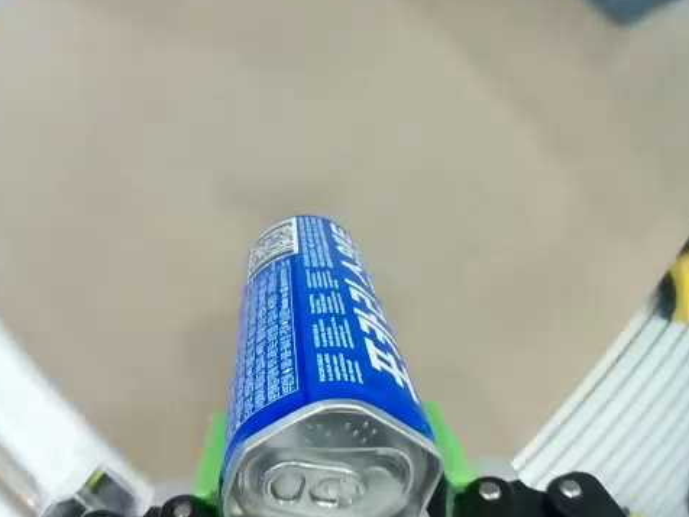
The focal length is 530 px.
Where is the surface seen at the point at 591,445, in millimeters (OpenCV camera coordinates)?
(296, 218, 552)

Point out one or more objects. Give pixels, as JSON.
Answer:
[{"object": "can", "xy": [320, 351]}]

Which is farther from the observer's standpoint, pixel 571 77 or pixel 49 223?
pixel 571 77

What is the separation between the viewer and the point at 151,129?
14.18 inches

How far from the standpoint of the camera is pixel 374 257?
38.0 cm

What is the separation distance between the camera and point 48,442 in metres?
0.343

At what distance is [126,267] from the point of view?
0.358m

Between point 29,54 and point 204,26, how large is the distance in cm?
14.7

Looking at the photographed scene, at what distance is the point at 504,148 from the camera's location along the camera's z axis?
393 millimetres

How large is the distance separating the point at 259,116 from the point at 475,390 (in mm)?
262

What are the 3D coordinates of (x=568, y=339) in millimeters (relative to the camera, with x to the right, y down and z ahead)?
(183, 65, 400)

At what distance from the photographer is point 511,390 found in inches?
15.53

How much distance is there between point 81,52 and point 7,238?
0.510 feet

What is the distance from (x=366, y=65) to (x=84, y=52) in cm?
22.0

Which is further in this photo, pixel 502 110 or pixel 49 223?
pixel 502 110

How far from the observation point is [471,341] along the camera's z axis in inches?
15.35

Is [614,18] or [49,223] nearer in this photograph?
[49,223]

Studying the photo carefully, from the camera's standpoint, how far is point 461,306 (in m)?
0.389
